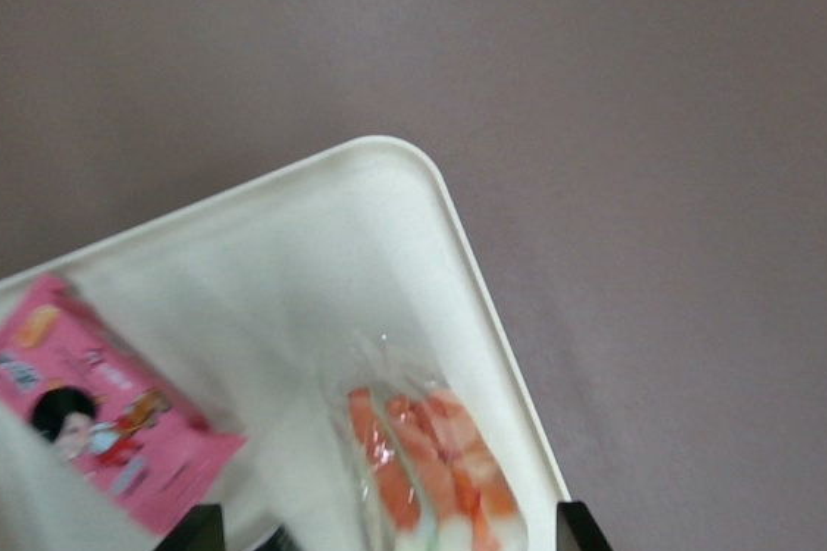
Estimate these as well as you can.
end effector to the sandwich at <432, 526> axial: 9 cm
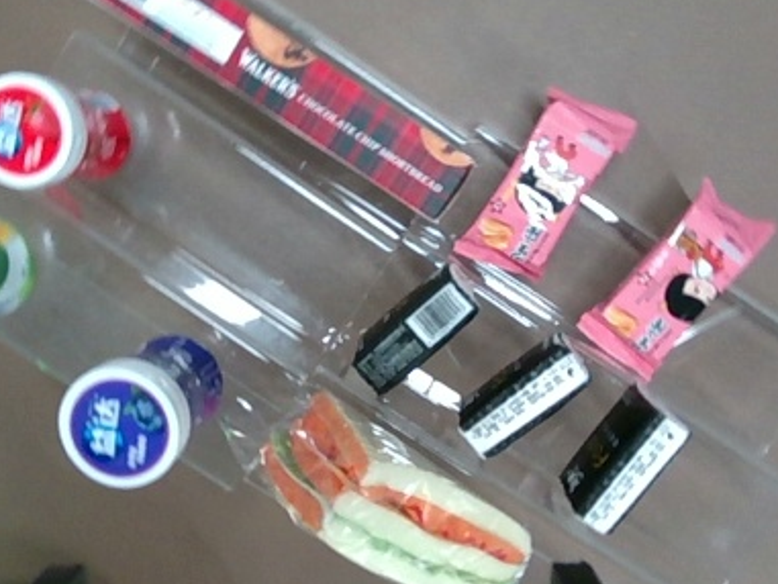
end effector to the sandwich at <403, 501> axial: 18 cm
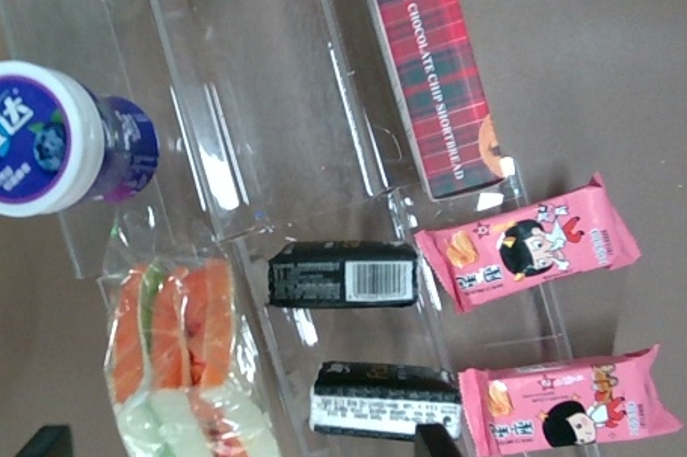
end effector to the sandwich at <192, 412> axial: 3 cm
